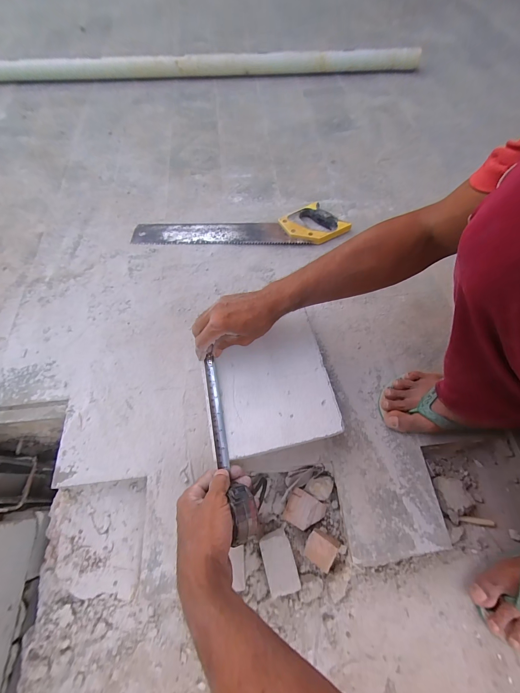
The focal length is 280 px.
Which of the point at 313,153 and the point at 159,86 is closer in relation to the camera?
the point at 313,153

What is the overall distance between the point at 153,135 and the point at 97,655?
117.9cm

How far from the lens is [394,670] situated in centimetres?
40.9

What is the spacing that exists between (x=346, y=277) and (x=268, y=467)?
33.2cm

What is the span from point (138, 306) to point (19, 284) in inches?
10.88

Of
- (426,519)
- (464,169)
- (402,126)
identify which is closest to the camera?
(426,519)

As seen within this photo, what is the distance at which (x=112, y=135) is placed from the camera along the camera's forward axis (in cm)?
85.3

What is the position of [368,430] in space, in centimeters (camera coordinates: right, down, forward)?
(19.0, 14.5, 49.7)

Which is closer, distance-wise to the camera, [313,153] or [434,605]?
[434,605]

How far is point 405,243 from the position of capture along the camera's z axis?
1.197 feet

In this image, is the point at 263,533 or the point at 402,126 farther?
the point at 402,126

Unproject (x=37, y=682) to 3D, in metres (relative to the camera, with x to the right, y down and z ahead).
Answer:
(-0.306, 0.462, 0.416)

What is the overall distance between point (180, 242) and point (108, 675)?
0.76 metres

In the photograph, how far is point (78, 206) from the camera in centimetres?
73.7

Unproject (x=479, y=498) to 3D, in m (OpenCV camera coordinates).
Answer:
(0.378, 0.260, 0.488)

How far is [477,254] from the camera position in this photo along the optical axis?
187 mm

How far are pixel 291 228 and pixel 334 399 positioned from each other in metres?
0.43

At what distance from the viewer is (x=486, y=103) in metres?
0.90

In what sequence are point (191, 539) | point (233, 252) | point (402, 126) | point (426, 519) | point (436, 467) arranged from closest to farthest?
point (191, 539), point (426, 519), point (436, 467), point (233, 252), point (402, 126)

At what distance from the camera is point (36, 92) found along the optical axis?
0.94 meters

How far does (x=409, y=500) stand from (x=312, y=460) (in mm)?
157

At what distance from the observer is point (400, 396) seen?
19.40 inches

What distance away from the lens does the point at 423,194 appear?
2.477ft
